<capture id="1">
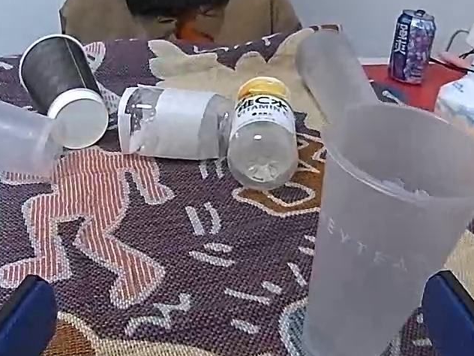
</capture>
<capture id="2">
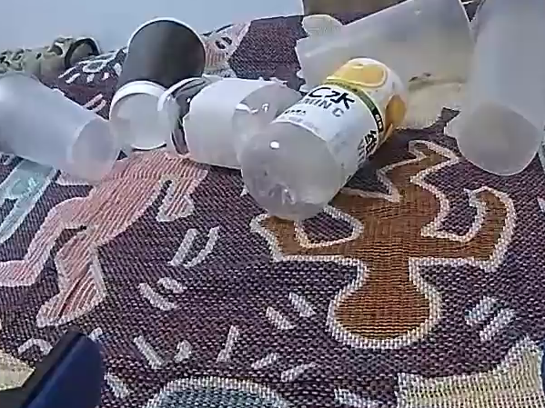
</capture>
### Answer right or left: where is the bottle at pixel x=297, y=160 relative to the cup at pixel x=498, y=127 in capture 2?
left

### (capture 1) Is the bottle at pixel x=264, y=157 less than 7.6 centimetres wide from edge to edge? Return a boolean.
True

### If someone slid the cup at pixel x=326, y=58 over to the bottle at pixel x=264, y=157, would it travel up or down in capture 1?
down

